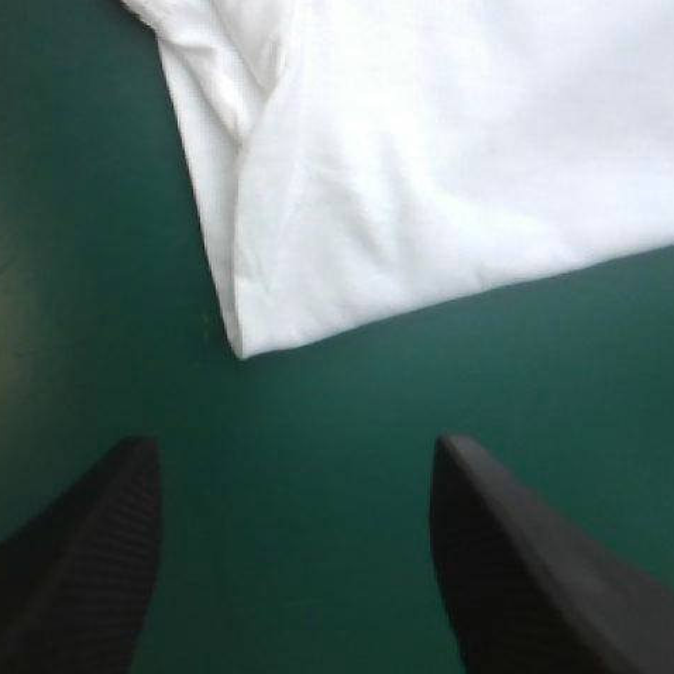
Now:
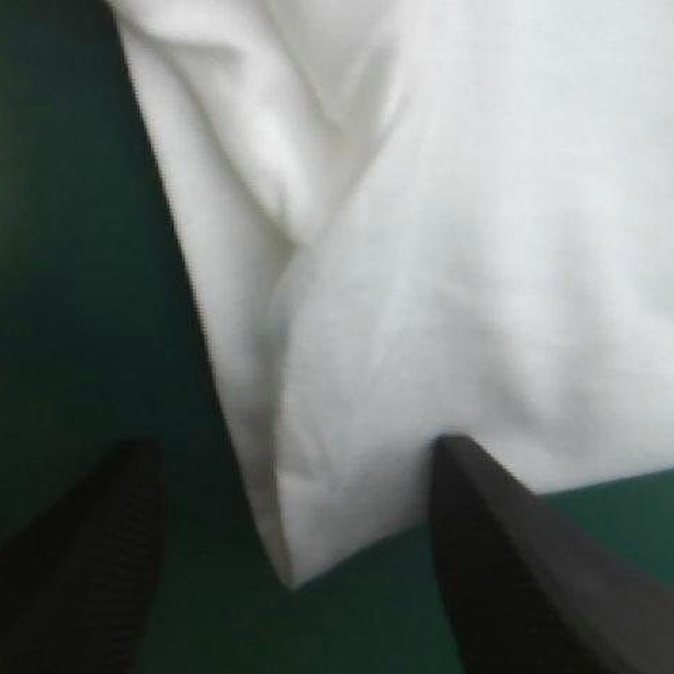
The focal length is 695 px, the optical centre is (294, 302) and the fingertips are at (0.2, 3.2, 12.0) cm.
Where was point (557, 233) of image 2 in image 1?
[380, 142]
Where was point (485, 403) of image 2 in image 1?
[353, 243]
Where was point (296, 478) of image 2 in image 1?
[244, 279]
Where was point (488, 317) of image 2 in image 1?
[348, 187]
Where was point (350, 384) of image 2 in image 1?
[273, 219]
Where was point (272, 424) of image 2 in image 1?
[231, 247]
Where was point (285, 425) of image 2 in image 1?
[237, 243]
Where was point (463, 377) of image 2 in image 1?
[338, 225]
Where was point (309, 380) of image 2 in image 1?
[248, 213]
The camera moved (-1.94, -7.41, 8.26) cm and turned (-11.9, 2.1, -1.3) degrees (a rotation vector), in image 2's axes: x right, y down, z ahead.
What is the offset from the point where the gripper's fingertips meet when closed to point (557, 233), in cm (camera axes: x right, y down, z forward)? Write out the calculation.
Match in image 1: (380, 142)
Lens distortion: small
Corrected for the turn = (380, 142) rotated by (11.9, -2.1, 1.3) degrees = (365, -17)
Disparity in y = -17 - 233 = -250 px
Pixels from centre = -17 - 302 = -319 px
Depth = (focal length * move down - pixels from centre * move ahead) / disparity = (695 * (-7.41) - (-319) * 8.26) / (-250) = (-5149.95 - (-2634.94)) / (-250) = -2515.01 / (-250) = 10.1 cm
Right of the camera = (x - centre x) * depth / focal length = (557 - 294) * 10.1 / 695 = 3.8 cm
Down from the camera = (y - centre y) * depth / focal length = (233 - 302) * 10.1 / 695 = -1.0 cm
Offset = (right, down, depth) - fingertips = (3.8, -1.0, 10.1) - (0.2, 3.2, 12.0) = (3.6, -4.2, -1.9) cm
Is that point where the fingertips would close? no
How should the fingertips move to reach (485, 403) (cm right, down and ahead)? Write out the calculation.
Match in image 1: (353, 243)
Lens distortion: small
Corrected for the turn = (353, 243) rotated by (11.9, -2.1, 1.3) degrees = (332, 94)
Disparity in y = 94 - 403 = -309 px
Pixels from centre = 94 - 302 = -208 px
Depth = (focal length * move down - pixels from centre * move ahead) / disparity = (695 * (-7.41) - (-208) * 8.26) / (-309) = (-5149.95 - (-1718.08)) / (-309) = -3431.87 / (-309) = 11.1 cm
Right of the camera = (x - centre x) * depth / focal length = (485 - 294) * 11.1 / 695 = 3.1 cm
Down from the camera = (y - centre y) * depth / focal length = (403 - 302) * 11.1 / 695 = 1.6 cm
Offset = (right, down, depth) - fingertips = (3.1, 1.6, 11.1) - (0.2, 3.2, 12.0) = (2.9, -1.6, -0.9) cm
Is that point where the fingertips would close? maybe
